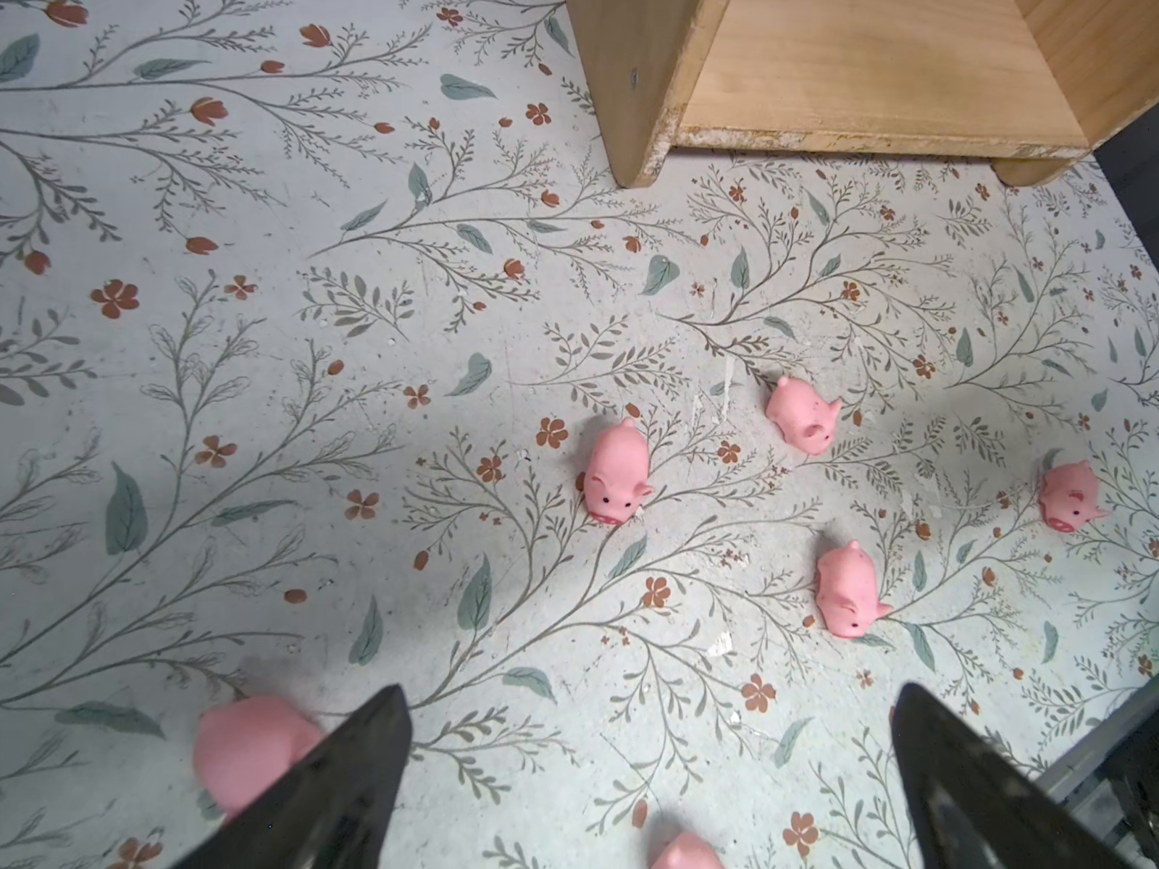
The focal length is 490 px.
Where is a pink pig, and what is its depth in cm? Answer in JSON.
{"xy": [618, 490], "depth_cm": 23.9}
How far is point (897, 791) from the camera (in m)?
0.27
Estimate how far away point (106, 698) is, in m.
0.18
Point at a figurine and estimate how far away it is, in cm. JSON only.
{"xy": [1072, 484], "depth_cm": 34.4}
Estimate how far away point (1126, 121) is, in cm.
37.3
